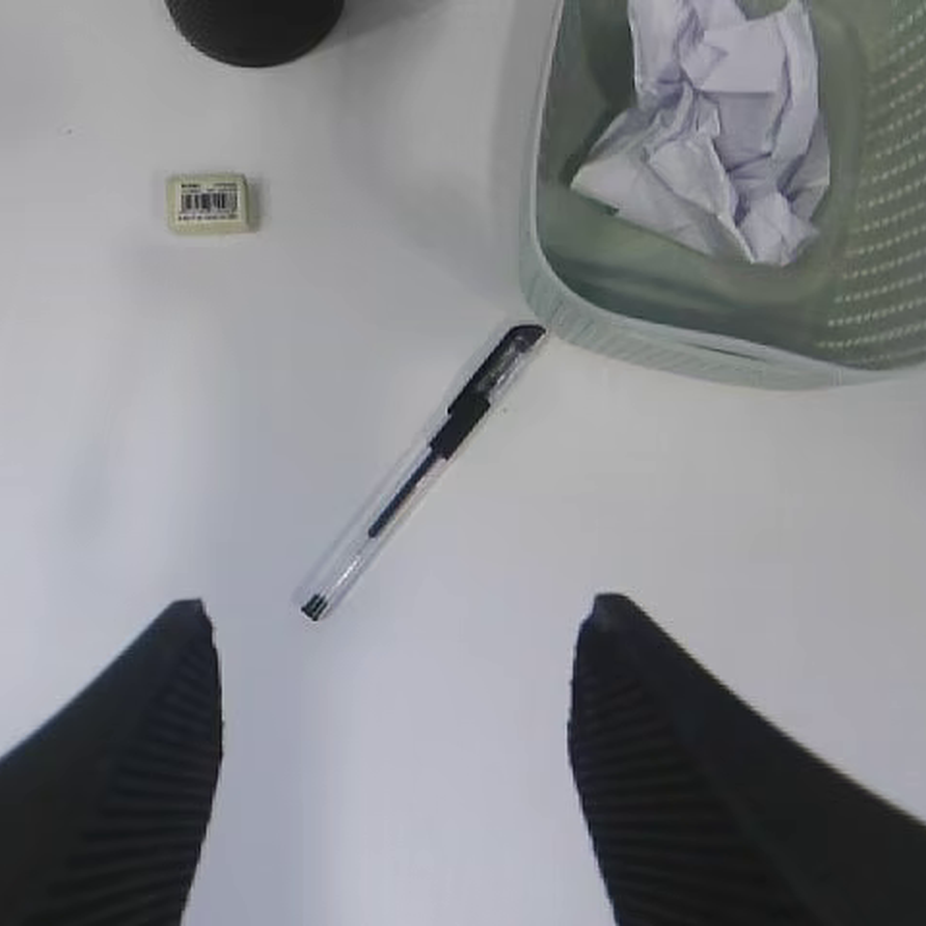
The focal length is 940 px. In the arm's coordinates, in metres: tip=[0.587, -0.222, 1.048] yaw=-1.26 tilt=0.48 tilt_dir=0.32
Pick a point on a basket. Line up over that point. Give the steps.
Basket: at (859, 290)
Going straight down, the gripper lands at: (380, 526)
Offset right in the image ≈ 0.193 m
Offset up in the image ≈ 0.094 m
Image right, in the arm's axes = (cos(yaw), sin(yaw)) = (cos(-1.26), sin(-1.26)) = (0.306, -0.952)
Image up, in the arm's axes = (-sin(yaw), cos(yaw)) = (0.952, 0.306)
Move = offset right × image right + offset up × image up = 0.193 × (0.306, -0.952) + 0.094 × (0.952, 0.306) = (0.149, -0.155) m
Target = tip + move = (0.587, -0.222) + (0.149, -0.155) = (0.736, -0.377) m
Length of the move = √(0.149² + (-0.155)²) = 0.215 m
Lined up before moving (within 0.02 m)? 0.215 ≥ 0.02, so no
